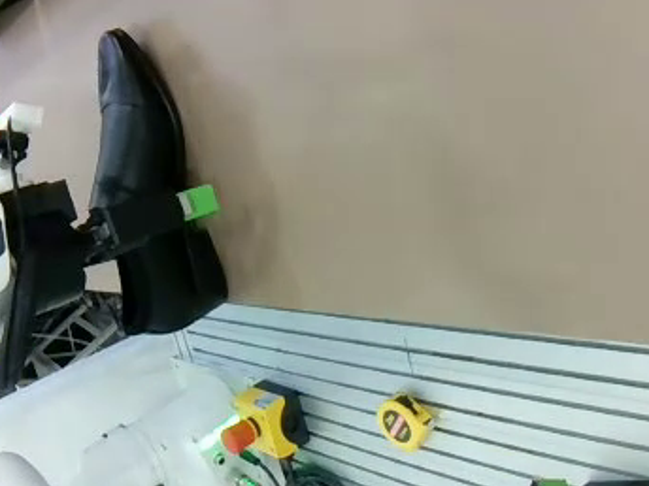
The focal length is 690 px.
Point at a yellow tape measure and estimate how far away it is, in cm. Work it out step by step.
Location: (402, 417)
Edges: (382, 407), (426, 436)
Size in pixels = sqrt((426 - 382)^2 + (436 - 407)^2) = 53 px
Actual size ≈ 5.7 cm
Distance = focal length * actual size / size in pixels = 690 * 5.7 / 53 = 74.2 cm
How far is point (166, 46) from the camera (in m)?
0.542
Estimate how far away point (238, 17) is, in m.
0.466
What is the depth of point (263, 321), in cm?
87.5
